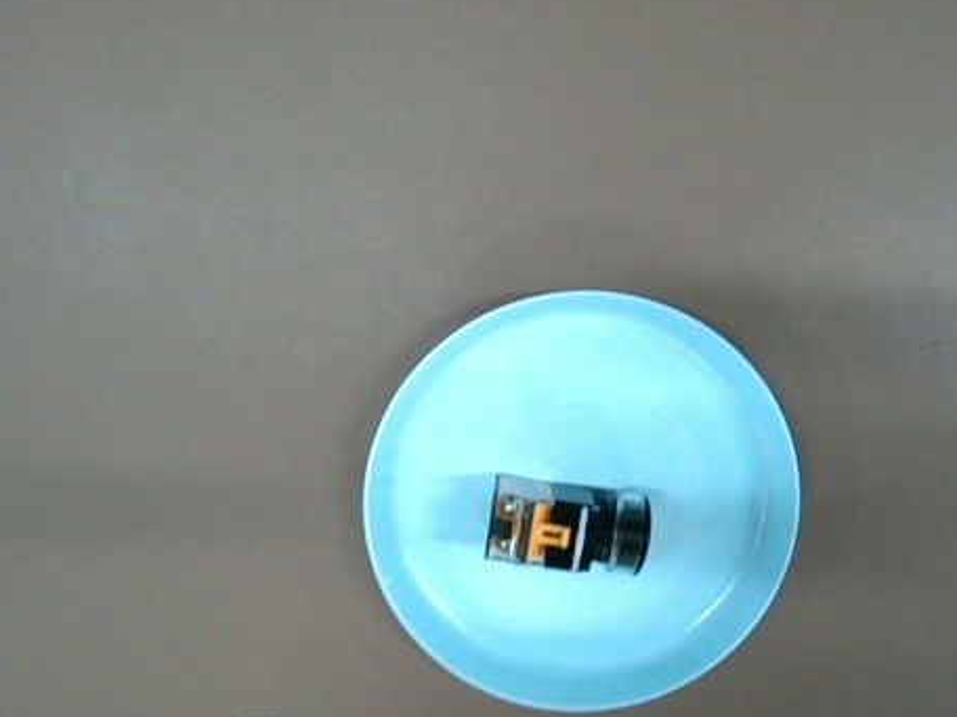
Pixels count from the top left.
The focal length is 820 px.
I need the width of the blue plate seen at (578,386). Roughly is fine. Spell it out.
=> Nineteen centimetres
From this vantage point, how far off is the blue plate seen at (578,386)? Roughly is fine. Spell it out.
=> Thirty-five centimetres
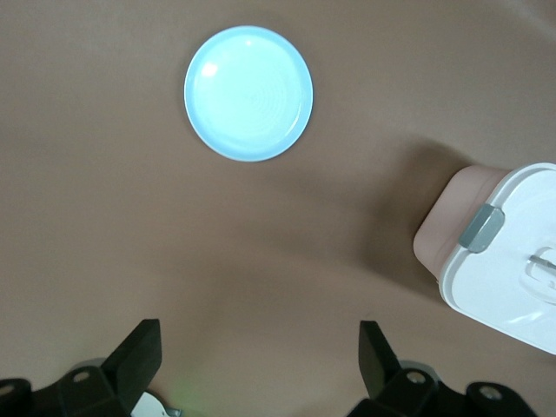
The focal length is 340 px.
From this vantage point, how far off is the blue plate seen at (248,89)? Roughly is fine. Spell it out.
=> Fifty centimetres
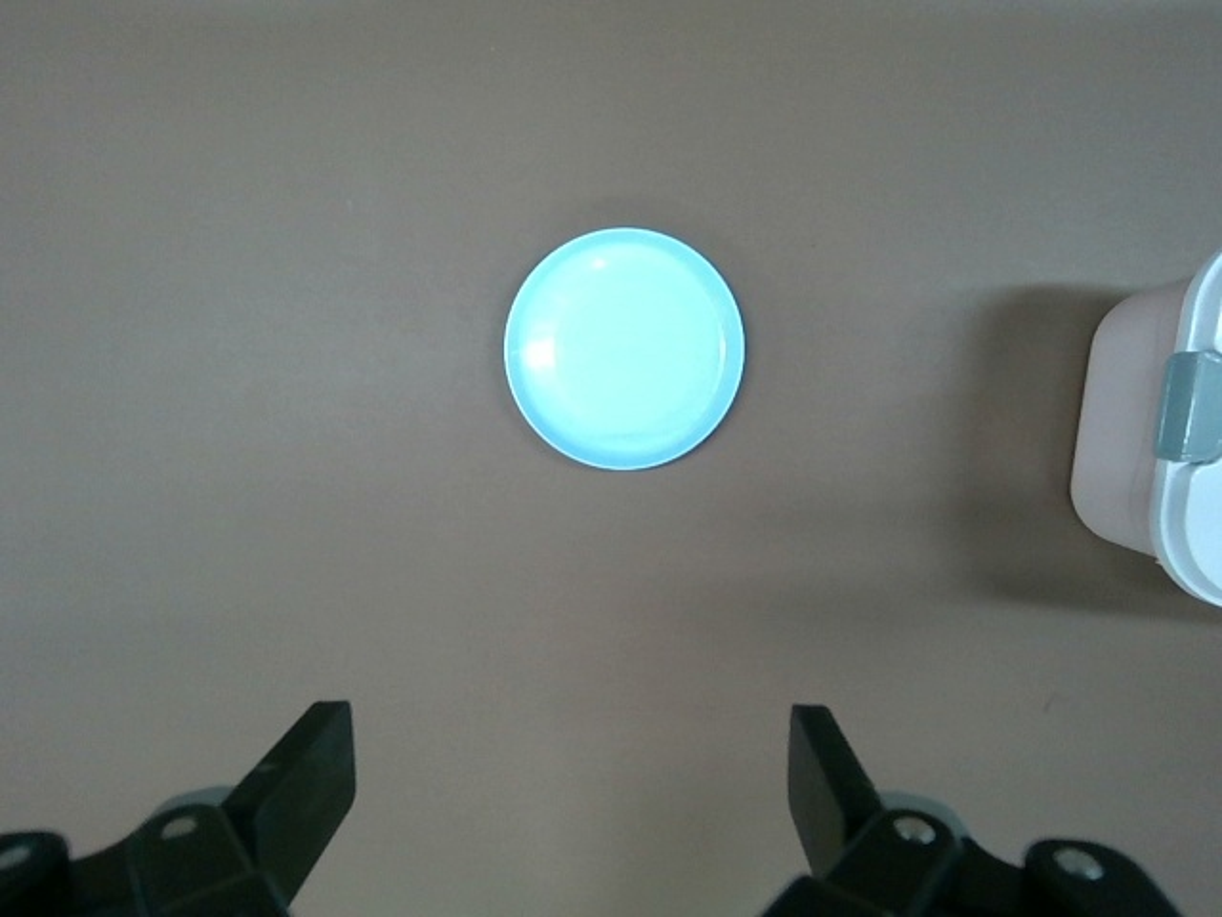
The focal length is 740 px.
From this vantage point, how far off is the blue plate seen at (625,348)? Roughly is fine. Spell it out.
=> Fifty-nine centimetres
